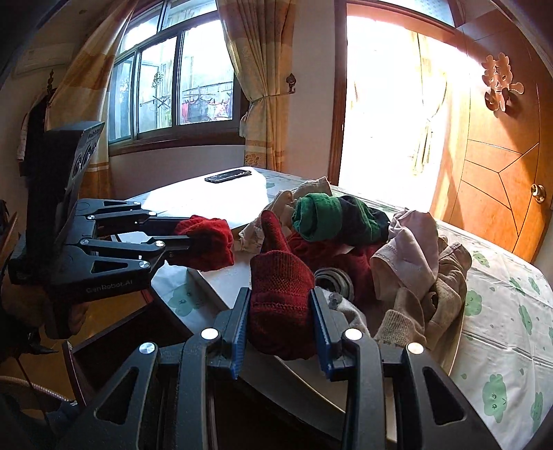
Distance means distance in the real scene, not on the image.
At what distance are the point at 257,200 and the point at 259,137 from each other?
0.802m

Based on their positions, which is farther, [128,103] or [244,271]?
[128,103]

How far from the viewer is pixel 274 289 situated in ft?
0.354

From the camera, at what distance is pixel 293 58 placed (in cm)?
93.3

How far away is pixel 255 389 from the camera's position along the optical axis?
13.7 centimetres

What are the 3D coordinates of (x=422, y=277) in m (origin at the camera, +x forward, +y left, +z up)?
(0.176, -0.146, -0.039)

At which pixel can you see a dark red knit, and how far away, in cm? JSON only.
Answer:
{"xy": [280, 294], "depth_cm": 10.5}

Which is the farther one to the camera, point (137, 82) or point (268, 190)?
point (137, 82)

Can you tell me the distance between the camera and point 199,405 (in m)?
0.043

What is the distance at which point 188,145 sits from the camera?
129.8 cm

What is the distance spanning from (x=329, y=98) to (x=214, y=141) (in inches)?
30.47

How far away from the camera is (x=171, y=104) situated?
127.5cm

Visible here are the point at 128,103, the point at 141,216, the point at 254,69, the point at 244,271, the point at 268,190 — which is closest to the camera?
the point at 141,216

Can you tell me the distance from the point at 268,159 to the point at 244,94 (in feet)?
1.525

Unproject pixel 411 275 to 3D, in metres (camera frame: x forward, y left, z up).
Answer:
(0.180, -0.134, -0.036)

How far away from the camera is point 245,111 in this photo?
45.26 inches

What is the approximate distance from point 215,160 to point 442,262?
136.7 cm

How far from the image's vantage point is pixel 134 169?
1512 mm
